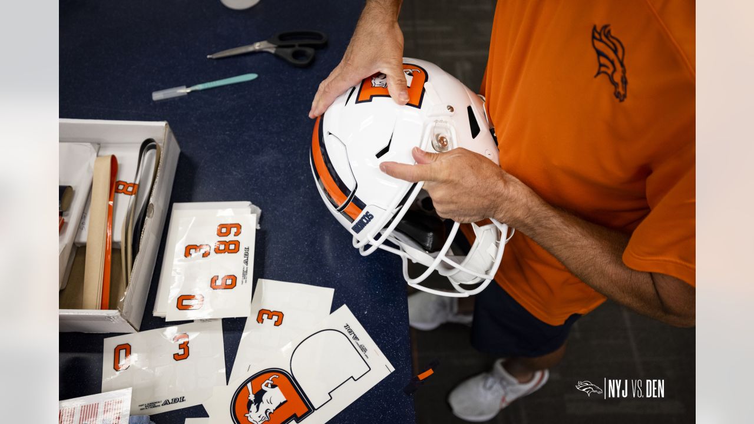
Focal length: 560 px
Where along the depth axis is the spot at (x=80, y=249), counting from the camera (cm)? Leave out the unit.
Answer: 79.8
checking depth order, the scissors or the cardboard box nearer the camera?
Answer: cardboard box
depth from camera for the white sneaker at (x=490, y=393)
In cm, please. Leave out the unit.
Answer: 129.2
Find the real distance, not the image one, between the scissors at (x=283, y=47) and the white football helmet at (x=393, y=198). In cm, please. Leave out the unit.
Answer: 42.2
What's the distance to the spot at (x=462, y=22) from the camera position (cm)? Leave out the unit.
Answer: 179.2
